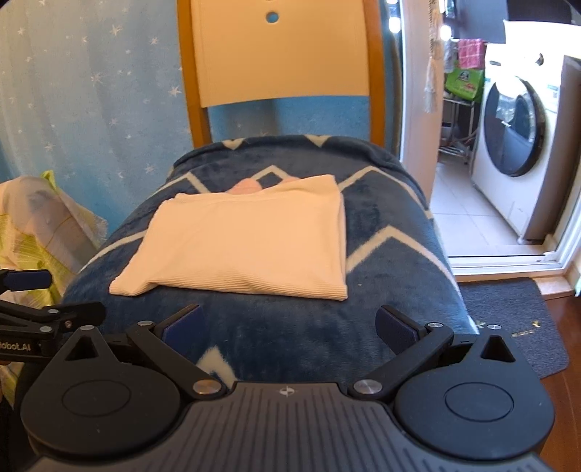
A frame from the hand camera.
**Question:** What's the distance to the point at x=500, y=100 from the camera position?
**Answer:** approximately 73.3 centimeters

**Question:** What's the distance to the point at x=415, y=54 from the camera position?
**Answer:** approximately 31.8 centimeters

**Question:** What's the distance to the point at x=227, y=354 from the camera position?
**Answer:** approximately 15.3 centimeters

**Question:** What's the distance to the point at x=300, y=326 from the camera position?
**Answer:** approximately 16.2 centimeters

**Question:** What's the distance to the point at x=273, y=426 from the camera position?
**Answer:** approximately 4.4 centimeters

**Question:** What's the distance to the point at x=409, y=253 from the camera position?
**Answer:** approximately 20.5 centimeters

